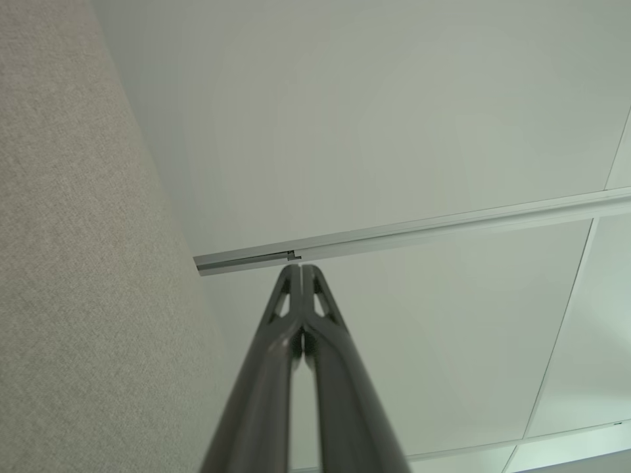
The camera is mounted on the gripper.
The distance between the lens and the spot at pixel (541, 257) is 0.877m.
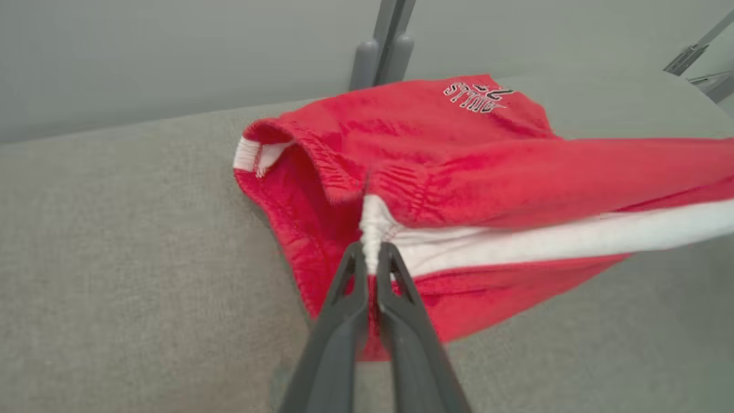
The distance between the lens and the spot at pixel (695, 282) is 0.293m.
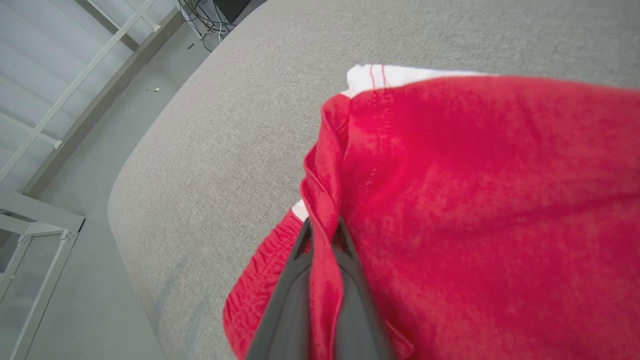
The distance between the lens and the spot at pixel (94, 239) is 1.119m.
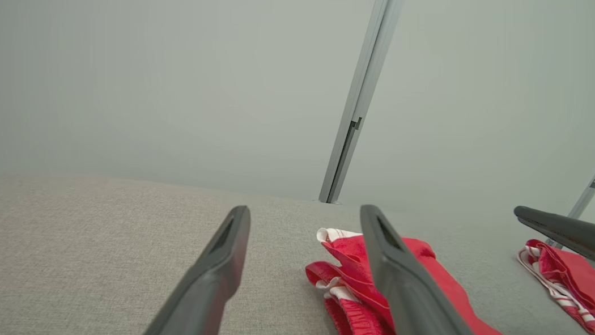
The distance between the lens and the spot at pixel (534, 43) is 0.775m.
